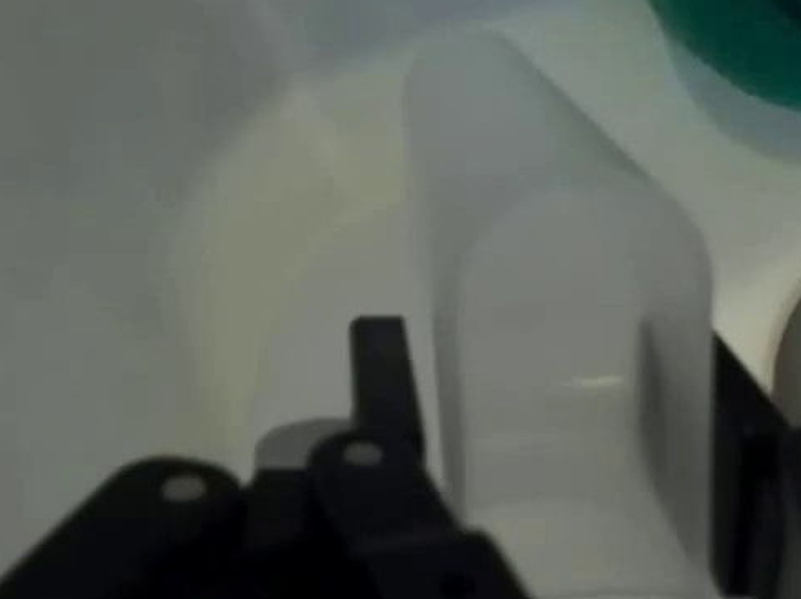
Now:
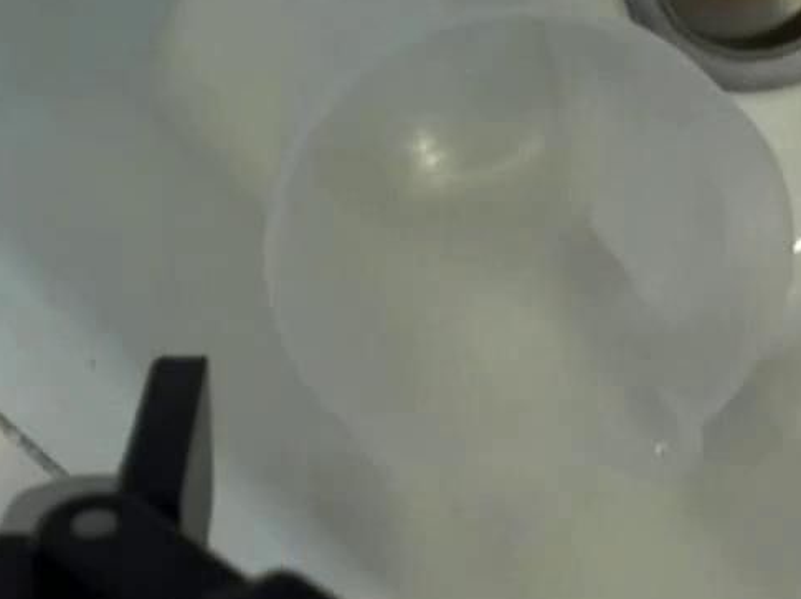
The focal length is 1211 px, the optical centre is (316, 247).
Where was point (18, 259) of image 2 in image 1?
out of view
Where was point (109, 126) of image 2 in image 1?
[75, 284]
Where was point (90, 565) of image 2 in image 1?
on the gripper
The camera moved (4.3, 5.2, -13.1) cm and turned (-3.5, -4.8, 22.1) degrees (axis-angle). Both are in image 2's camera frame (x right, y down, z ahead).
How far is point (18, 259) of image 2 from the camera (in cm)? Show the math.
Same point in image 1: out of view, so can't triangulate
Depth by eye ~ 31.2 cm
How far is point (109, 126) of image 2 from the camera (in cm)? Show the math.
Same point in image 1: (75, 284)
Lens distortion: small
With the camera's turn undone = (75, 284) rotated by (3.5, 4.8, -22.1) degrees = (194, 279)
Parallax in y = 279 - 126 = 153 px
Pixels from centre = 279 - 247 = 32 px
Depth = (focal length * move down - pixels from centre * move ahead) / parallax = (1211 * 5.2 - 32 * (-13.1)) / 153 = (6297.2 - (-419.2)) / 153 = 6716.4 / 153 = 43.9 cm
